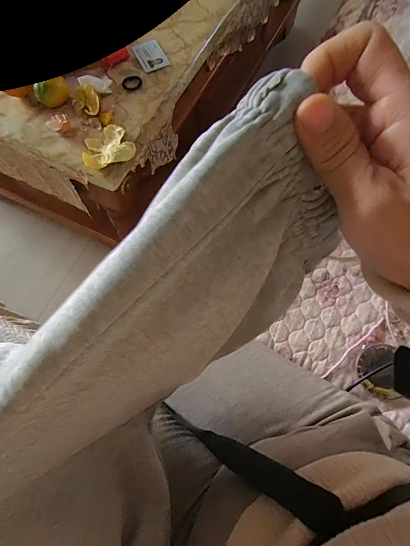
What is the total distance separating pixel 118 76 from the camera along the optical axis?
625mm

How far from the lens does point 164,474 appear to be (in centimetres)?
33.6

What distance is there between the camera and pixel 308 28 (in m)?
1.550

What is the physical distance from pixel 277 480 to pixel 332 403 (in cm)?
13.9

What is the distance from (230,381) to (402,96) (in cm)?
34.0

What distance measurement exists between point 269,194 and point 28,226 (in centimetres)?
106.1

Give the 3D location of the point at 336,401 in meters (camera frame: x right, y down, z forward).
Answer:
(0.158, 0.154, 0.380)

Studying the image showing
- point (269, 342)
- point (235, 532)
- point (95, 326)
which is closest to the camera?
point (95, 326)

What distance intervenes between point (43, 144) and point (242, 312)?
561mm

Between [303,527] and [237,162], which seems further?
[303,527]

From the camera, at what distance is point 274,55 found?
5.092 feet

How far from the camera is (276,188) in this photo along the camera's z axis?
147 millimetres

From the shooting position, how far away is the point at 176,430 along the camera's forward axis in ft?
1.334

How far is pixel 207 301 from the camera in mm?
158

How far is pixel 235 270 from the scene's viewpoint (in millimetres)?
155

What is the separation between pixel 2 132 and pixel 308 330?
2.099 feet

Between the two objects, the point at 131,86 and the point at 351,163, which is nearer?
the point at 351,163

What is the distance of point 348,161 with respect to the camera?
0.445 feet

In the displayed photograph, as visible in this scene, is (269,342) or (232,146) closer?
(232,146)

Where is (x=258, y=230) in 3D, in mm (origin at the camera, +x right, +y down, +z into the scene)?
(25, -20, 150)

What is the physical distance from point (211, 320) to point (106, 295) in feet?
0.204

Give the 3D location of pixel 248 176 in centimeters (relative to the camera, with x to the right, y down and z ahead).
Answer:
(1.8, -4.1, 13.5)

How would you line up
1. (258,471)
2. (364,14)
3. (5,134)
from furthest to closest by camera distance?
1. (364,14)
2. (5,134)
3. (258,471)
